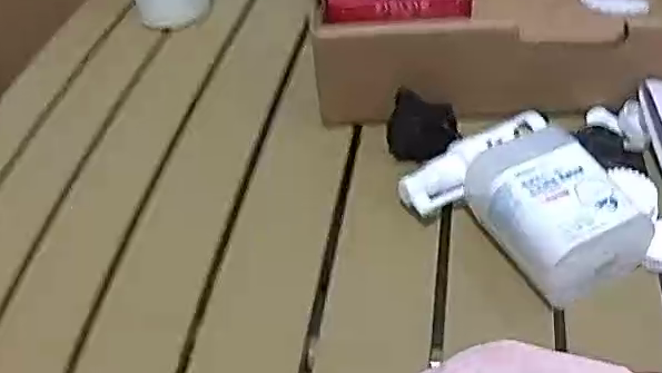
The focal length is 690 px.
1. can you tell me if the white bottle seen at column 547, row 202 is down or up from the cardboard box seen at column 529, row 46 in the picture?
down
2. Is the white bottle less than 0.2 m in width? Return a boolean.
True
